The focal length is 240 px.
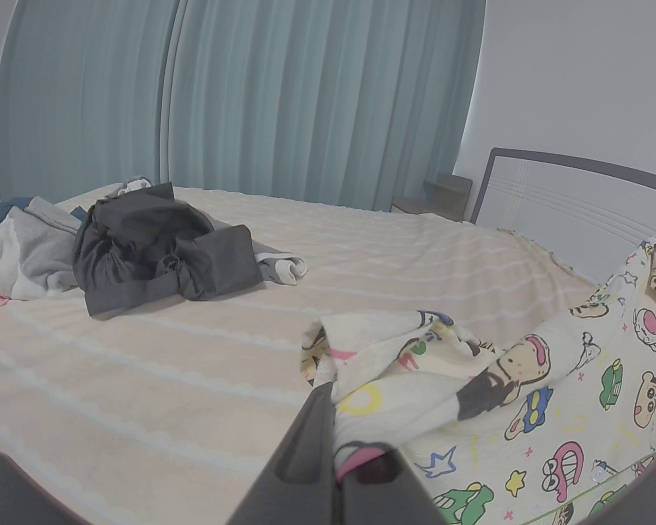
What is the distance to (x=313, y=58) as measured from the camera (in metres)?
1.03

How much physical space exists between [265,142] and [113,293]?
115.3 centimetres

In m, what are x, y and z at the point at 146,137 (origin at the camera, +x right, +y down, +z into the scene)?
(-0.990, -0.672, 1.048)

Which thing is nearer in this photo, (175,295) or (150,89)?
(175,295)

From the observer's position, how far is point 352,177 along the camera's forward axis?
1377mm

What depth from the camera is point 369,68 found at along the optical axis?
1.09m

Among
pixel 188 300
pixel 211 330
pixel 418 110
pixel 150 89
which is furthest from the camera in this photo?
pixel 418 110

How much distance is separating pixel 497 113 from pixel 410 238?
3.224 ft

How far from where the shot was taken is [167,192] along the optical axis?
44.5cm

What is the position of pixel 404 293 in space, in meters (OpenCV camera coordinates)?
(0.150, 0.062, 0.464)

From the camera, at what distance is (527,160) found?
2.689ft

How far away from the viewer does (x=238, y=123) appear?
1127 mm

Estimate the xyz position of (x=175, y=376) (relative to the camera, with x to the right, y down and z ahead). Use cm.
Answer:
(-16.9, 12.5, 22.7)

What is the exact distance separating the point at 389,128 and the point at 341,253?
1.07 meters

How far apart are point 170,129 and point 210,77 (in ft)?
1.12

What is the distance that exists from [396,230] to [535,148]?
0.74 metres

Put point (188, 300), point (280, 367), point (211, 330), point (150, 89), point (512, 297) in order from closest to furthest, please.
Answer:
point (280, 367), point (211, 330), point (188, 300), point (512, 297), point (150, 89)

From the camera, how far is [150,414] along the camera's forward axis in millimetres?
180

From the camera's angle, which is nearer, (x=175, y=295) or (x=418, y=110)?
(x=175, y=295)

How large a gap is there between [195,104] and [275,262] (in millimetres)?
1187

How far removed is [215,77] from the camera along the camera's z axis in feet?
3.29

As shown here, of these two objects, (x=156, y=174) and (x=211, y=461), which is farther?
(x=156, y=174)

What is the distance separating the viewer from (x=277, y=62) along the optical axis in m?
1.01
